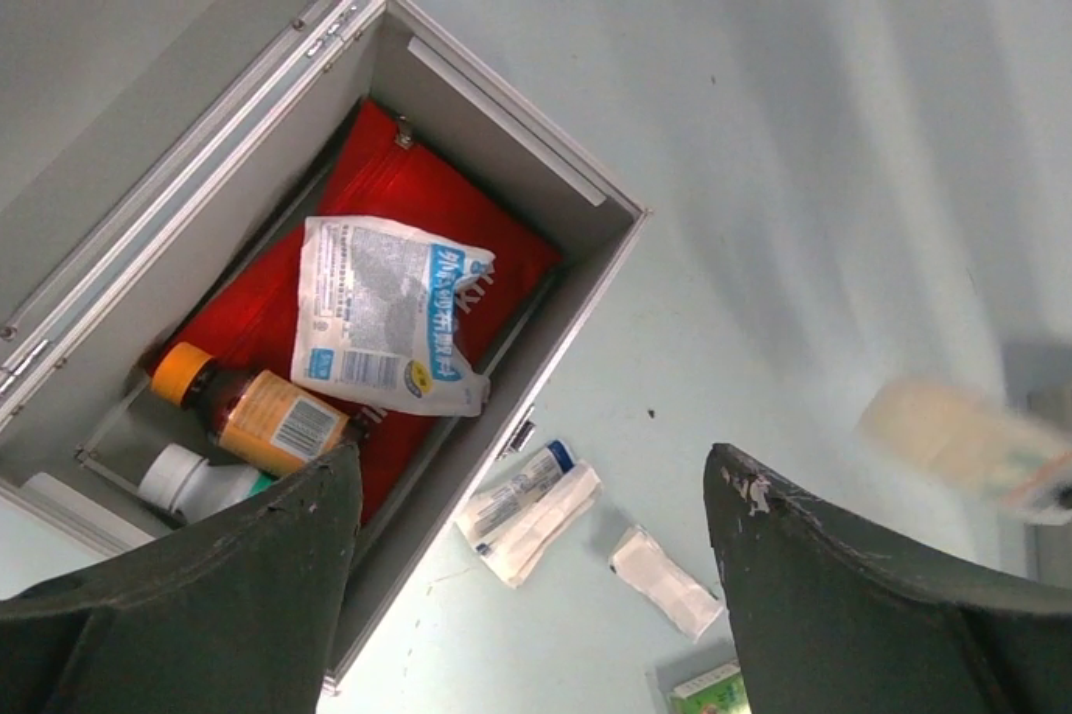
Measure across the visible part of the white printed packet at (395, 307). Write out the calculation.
Actual span: about 9.1 cm
Edges: (387, 408), (403, 225)
Span in pixels = sqrt((403 - 387)^2 + (408 - 225)^2) = 184 px
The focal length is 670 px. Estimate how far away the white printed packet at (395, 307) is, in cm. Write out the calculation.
Depth = focal length * actual span / span in pixels = 670 * 9.1 / 184 = 33.1 cm
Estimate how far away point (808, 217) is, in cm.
49.9
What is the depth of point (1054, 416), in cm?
55.2
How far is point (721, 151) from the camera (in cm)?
48.0
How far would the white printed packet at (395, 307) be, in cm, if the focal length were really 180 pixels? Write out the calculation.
Depth = focal length * actual span / span in pixels = 180 * 9.1 / 184 = 8.9 cm
